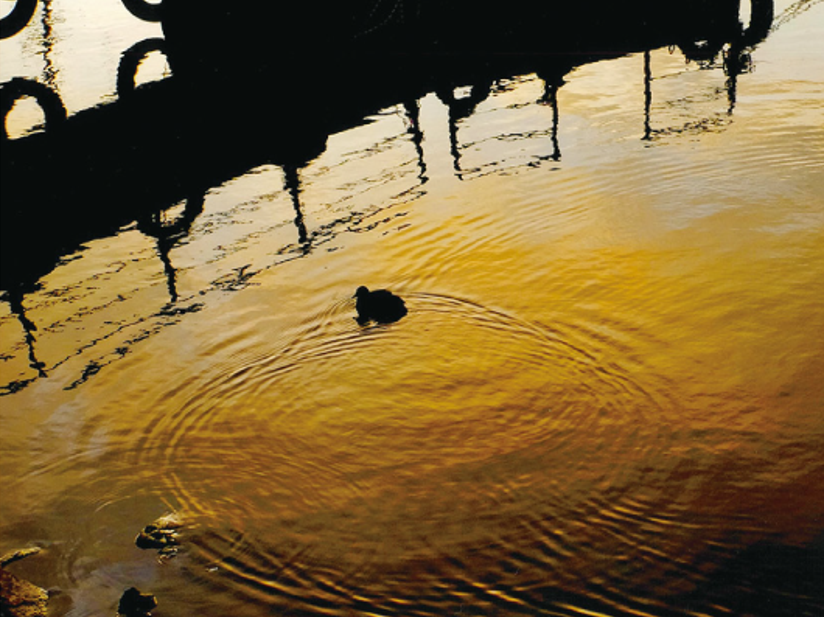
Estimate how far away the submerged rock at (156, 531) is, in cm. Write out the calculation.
Edge pixels: (136, 536), (179, 536)
True size ≈ 21.3 cm
Apparent size = 179 - 136 = 43 px
Focal length ≈ 1190 px
Depth = focal length · true size / apparent size = 1190 · 21.3 / 43 = 589.5 cm
